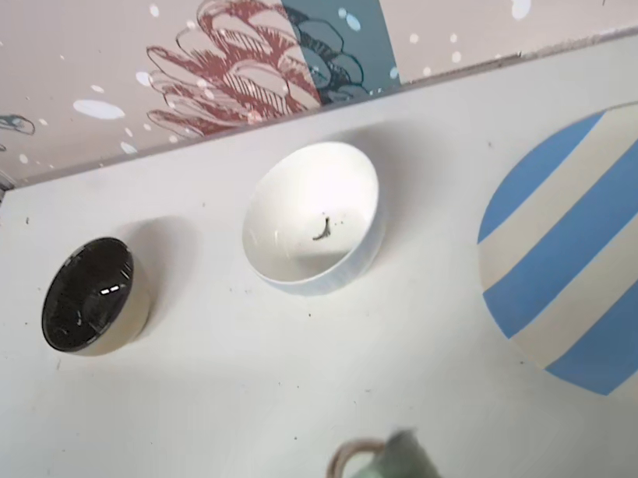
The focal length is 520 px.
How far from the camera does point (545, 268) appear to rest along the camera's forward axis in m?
0.373

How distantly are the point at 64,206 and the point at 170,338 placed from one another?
0.296 metres

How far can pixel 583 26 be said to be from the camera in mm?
491

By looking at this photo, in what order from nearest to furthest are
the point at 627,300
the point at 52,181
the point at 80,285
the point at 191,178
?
the point at 627,300 < the point at 80,285 < the point at 191,178 < the point at 52,181

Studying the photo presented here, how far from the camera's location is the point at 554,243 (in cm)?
38.0

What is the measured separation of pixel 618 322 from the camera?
337 millimetres

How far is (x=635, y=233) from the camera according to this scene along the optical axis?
36.1cm

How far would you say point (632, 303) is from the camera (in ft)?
1.114

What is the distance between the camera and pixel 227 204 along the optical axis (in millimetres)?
547

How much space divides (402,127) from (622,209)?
0.195 metres

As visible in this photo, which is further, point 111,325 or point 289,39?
point 289,39

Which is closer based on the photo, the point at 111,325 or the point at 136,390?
the point at 111,325

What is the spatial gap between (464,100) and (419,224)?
0.118 metres

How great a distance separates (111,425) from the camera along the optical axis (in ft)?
1.536

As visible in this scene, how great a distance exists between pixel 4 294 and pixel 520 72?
24.69 inches

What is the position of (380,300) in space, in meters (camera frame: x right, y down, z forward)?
(0.048, 0.048, 0.418)

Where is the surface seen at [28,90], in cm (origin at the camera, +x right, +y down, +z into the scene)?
(-35.9, -16.6, 65.4)

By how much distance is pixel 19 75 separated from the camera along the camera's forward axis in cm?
63.9

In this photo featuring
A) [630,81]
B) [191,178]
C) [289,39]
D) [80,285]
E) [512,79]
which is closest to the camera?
[630,81]

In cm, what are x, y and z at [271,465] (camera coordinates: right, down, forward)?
(-3.7, 16.3, 38.4)

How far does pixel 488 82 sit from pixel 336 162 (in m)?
0.153

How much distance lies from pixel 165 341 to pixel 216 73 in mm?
280

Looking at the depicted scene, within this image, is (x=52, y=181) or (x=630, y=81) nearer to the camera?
(x=630, y=81)
